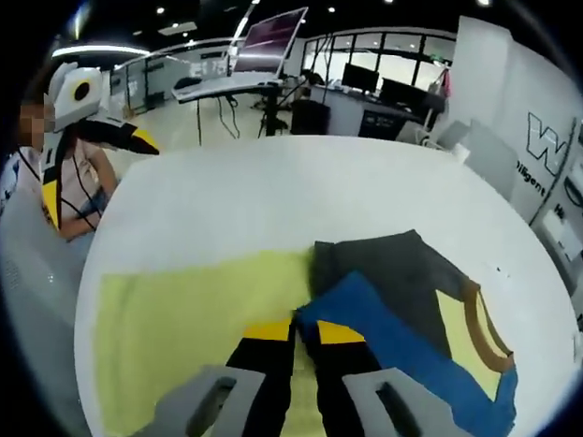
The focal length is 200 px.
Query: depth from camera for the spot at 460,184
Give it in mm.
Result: 403 mm
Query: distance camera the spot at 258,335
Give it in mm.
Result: 83 mm
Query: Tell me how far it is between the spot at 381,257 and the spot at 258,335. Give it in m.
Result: 0.145 m
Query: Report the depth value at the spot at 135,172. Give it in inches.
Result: 11.9 in
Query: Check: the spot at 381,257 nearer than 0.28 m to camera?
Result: yes
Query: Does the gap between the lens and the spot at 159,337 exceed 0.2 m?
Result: no
